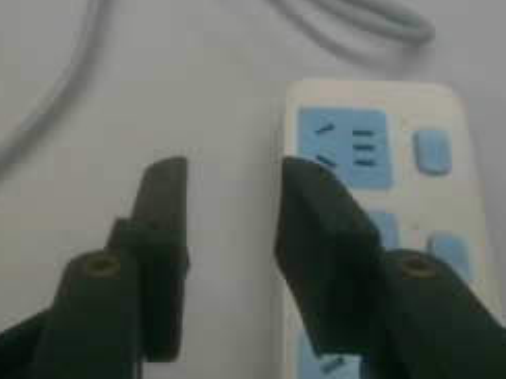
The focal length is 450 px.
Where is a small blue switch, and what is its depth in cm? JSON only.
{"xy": [432, 137], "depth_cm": 16.9}
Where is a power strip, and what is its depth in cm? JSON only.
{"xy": [380, 129], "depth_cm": 17.3}
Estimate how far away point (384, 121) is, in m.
0.174
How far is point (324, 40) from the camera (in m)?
0.228
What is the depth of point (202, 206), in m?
0.195
